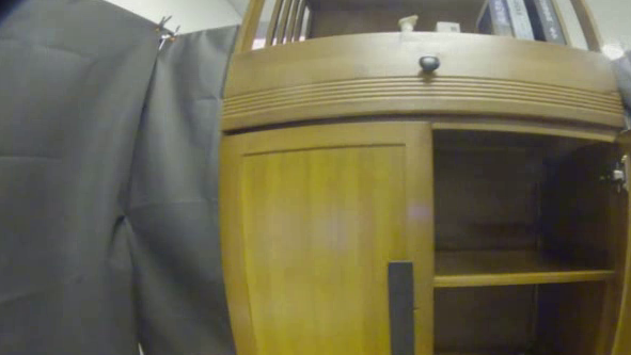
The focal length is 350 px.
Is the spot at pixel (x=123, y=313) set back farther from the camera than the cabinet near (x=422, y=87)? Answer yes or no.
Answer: yes
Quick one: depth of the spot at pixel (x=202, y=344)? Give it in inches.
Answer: 37.9 inches
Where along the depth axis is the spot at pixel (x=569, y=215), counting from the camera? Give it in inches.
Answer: 20.8 inches
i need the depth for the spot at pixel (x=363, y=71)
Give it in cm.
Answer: 47.7 centimetres
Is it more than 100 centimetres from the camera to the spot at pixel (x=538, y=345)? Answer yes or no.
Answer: no
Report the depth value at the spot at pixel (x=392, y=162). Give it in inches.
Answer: 17.5 inches
